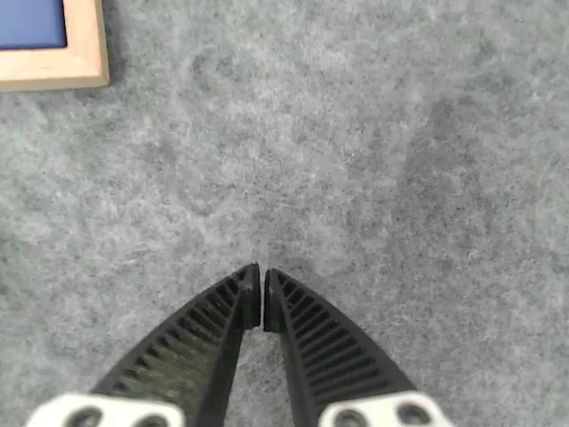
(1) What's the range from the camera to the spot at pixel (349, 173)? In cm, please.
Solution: 14.6 centimeters
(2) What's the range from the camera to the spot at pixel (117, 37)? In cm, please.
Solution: 13.8 centimeters
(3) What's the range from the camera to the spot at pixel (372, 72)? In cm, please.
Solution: 15.1 centimeters
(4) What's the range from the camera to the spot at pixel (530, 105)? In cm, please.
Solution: 15.9 centimeters
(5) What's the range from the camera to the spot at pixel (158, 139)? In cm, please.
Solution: 13.7 centimeters
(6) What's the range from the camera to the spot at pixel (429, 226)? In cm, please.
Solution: 14.8 centimeters
